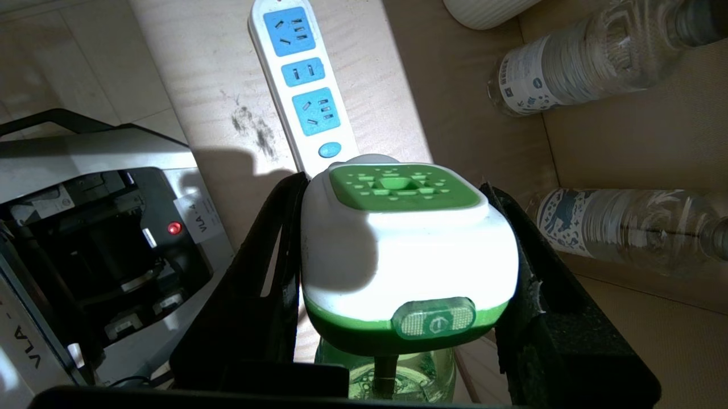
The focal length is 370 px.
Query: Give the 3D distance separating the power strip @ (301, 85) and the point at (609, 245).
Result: 29.9 centimetres
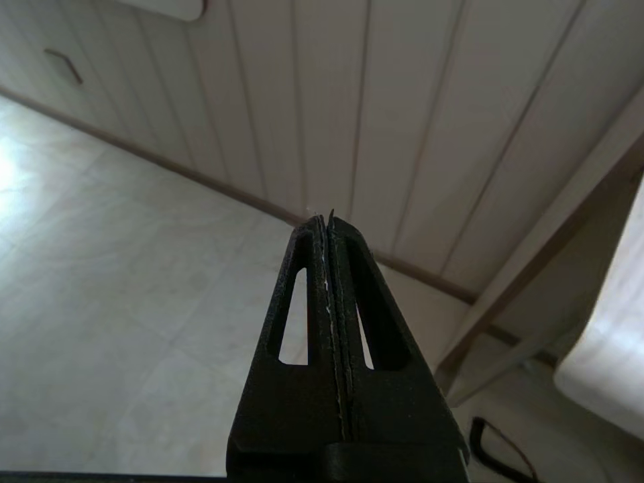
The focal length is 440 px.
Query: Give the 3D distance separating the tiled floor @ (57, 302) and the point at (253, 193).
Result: 60.9 centimetres
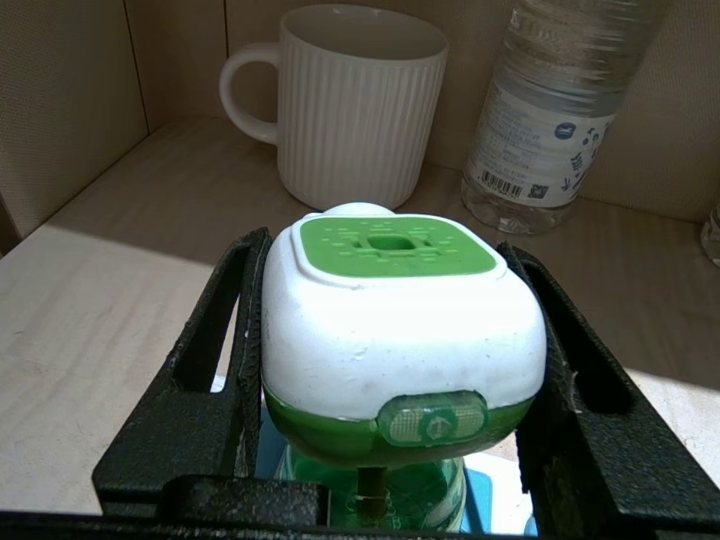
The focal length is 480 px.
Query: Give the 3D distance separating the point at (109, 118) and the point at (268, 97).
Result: 9.7 centimetres
